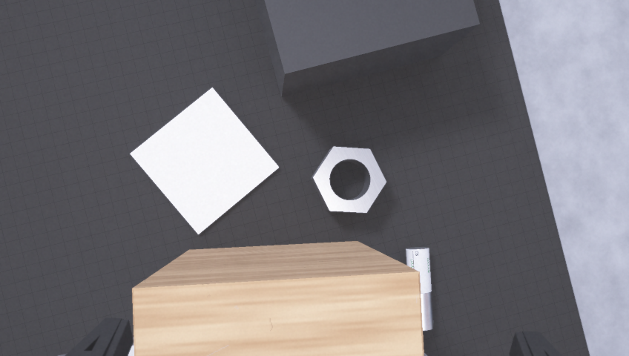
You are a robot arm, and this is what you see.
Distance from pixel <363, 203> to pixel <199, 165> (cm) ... 10.3
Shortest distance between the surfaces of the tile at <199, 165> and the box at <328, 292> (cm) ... 0.9
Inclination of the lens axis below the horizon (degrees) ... 85
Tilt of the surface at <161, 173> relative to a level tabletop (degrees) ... 0
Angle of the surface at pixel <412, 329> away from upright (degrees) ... 90
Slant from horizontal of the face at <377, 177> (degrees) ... 0
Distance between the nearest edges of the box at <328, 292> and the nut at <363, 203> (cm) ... 1.8
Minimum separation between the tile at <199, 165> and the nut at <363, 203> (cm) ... 2.1
